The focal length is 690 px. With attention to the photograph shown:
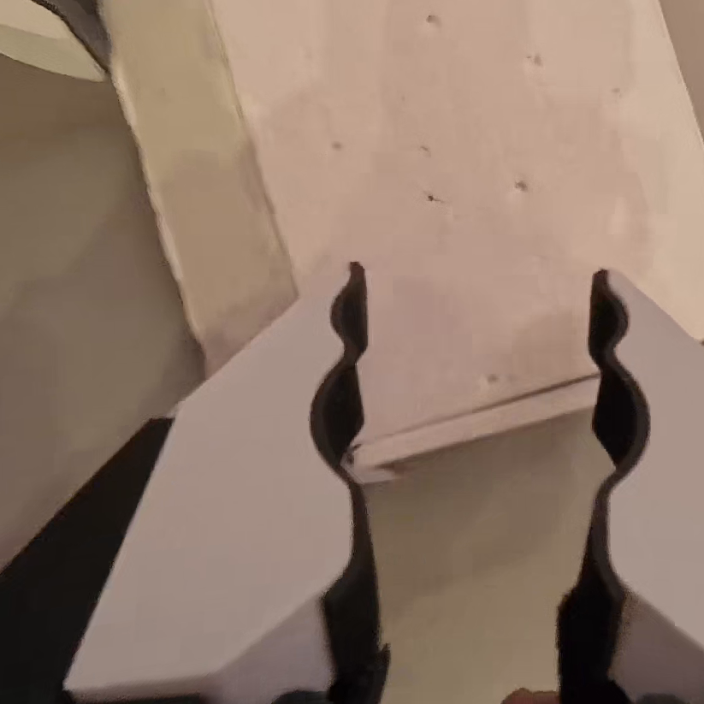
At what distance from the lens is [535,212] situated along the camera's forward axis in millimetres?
159

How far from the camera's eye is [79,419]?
245 mm

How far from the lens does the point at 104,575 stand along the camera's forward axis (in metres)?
0.078

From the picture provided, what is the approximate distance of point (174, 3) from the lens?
18.8 centimetres

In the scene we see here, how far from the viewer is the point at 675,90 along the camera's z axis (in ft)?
0.499

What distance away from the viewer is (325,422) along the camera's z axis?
0.319 feet

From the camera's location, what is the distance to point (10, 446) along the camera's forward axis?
0.822 ft

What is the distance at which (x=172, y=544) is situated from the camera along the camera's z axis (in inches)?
3.16

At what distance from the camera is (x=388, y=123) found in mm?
167
